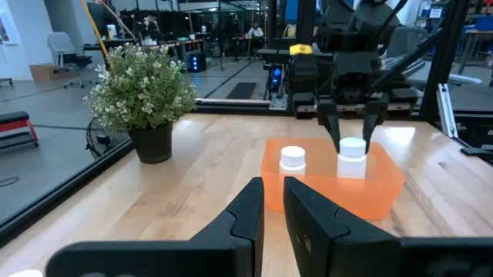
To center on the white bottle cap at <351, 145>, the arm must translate right.
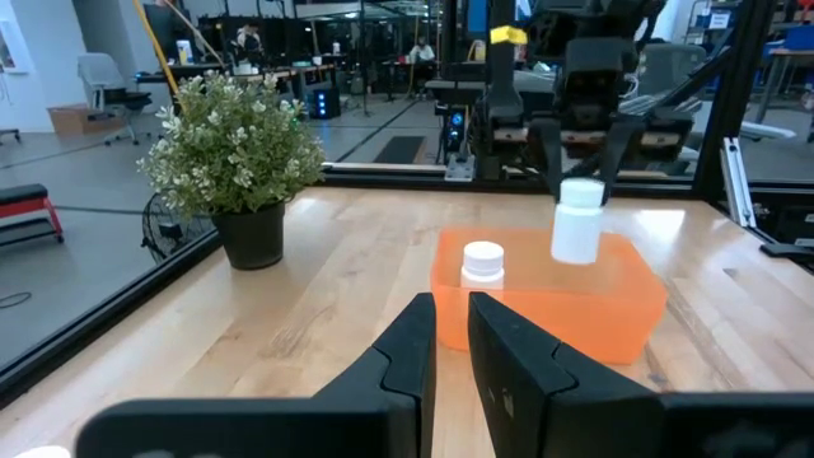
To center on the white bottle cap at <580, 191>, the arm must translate right.
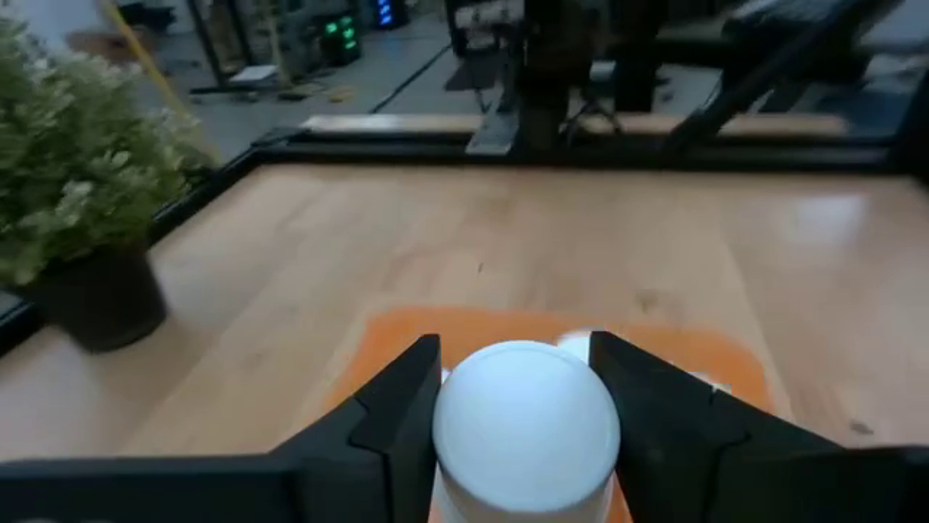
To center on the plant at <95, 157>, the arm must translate left.
